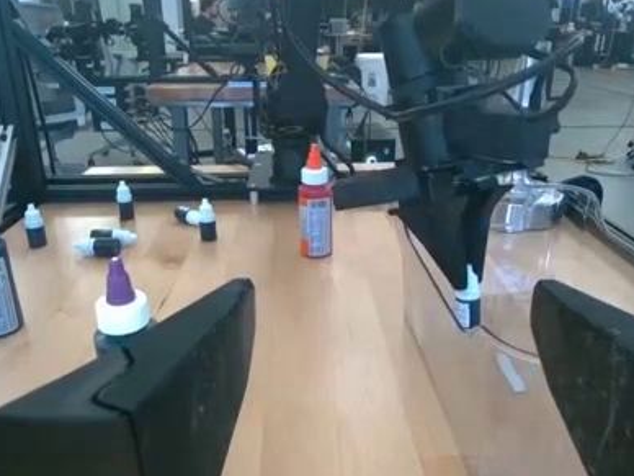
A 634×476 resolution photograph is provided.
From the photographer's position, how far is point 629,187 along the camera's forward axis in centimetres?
354.0

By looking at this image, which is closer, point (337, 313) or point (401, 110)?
point (401, 110)

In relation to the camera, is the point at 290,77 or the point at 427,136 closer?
the point at 427,136

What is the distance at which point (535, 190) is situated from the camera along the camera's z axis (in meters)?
0.625

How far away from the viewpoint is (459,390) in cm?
35.2

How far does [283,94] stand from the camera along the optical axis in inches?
26.64

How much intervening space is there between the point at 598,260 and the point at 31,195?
0.714 m

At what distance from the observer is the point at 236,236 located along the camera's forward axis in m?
0.622

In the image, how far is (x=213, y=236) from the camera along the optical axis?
61.2cm

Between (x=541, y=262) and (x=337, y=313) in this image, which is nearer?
(x=337, y=313)

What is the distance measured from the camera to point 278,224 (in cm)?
65.5

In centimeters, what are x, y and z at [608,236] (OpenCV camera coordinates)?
(32.7, -0.2, 57.5)

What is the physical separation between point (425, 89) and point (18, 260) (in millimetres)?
456

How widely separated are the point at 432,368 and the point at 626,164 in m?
4.139

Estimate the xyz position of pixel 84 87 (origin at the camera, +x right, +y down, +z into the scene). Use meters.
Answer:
(-0.321, -0.208, 0.742)

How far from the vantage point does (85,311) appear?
469 millimetres

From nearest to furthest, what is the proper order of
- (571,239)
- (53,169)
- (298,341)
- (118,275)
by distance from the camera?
(118,275) < (298,341) < (571,239) < (53,169)

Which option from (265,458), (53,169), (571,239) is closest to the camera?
(265,458)

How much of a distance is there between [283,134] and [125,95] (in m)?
1.169

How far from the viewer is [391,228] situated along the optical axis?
640 millimetres

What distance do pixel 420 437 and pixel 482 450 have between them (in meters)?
0.037

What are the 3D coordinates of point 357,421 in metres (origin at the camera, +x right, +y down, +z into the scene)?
(0.026, 0.116, 0.338)

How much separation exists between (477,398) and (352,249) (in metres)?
0.269
